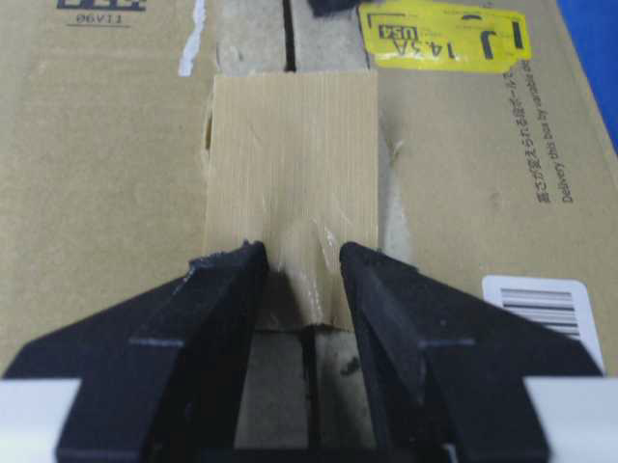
pixel of the tape ... column 291, row 155
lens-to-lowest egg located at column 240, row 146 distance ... Not in view.
depth at pixel column 210, row 32 ... 21.3 cm.
